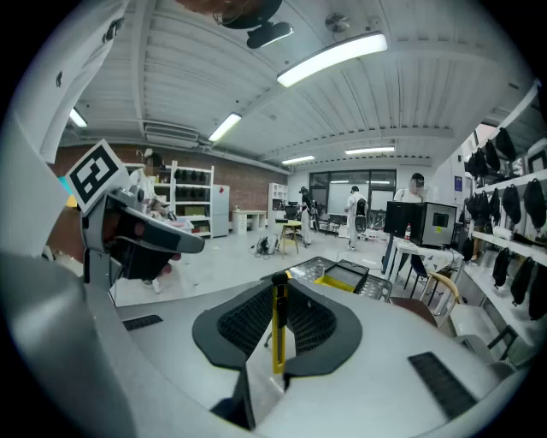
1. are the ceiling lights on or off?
they're on
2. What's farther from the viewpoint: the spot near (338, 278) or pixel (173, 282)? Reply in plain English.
Pixel (173, 282) is the more distant one.
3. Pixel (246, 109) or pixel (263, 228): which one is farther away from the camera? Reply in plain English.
Pixel (263, 228) is further.
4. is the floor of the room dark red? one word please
no
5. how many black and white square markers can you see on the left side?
just one
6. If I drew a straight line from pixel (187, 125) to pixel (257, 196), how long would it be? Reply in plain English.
About 3.34 m.
